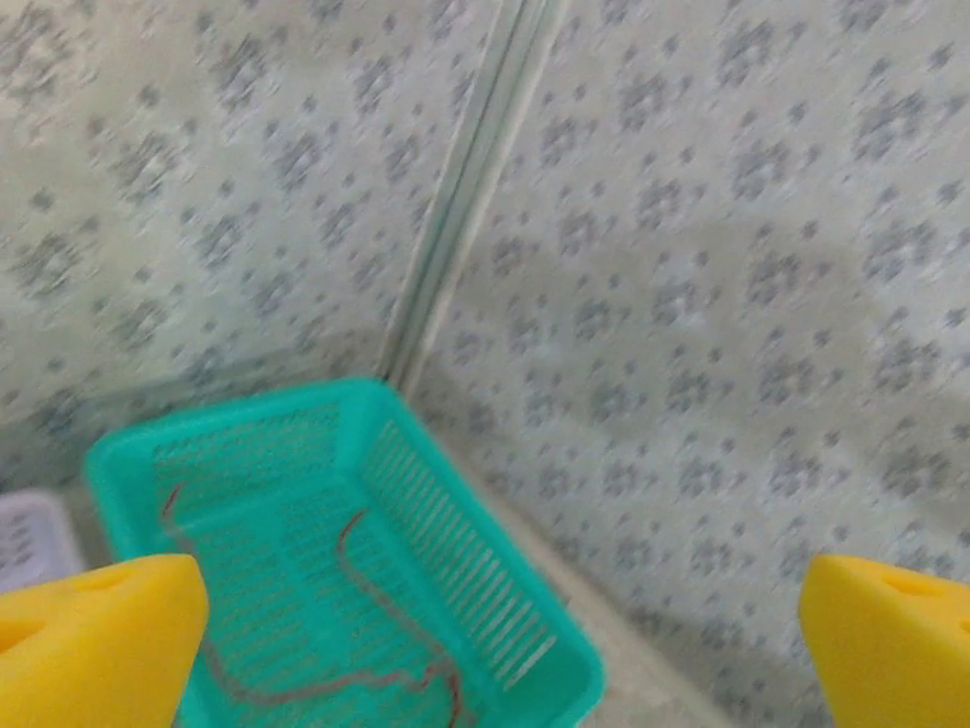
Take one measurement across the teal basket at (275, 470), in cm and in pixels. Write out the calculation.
Actual size ≈ 23.2 cm
Edges: (226, 670), (464, 482)
Apparent size = √((464 − 226)² + (670 − 482)²) = 303 px
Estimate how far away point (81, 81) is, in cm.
32.2
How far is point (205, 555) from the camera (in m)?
0.50
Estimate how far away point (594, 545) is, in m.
0.68
